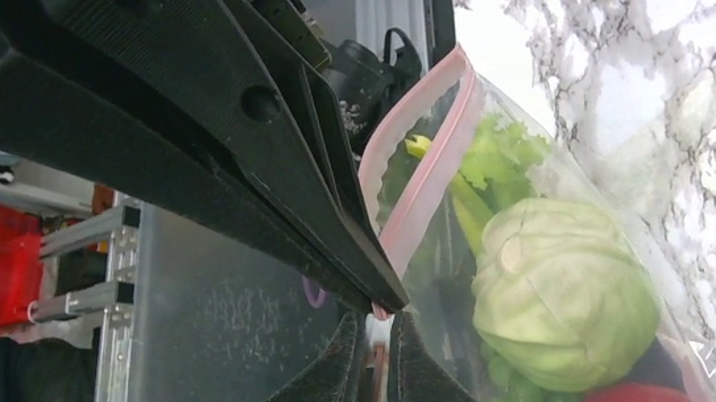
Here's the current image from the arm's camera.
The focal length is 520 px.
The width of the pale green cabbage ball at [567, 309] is 8.2 centimetres.
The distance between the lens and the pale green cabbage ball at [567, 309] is 22.9 centimetres.
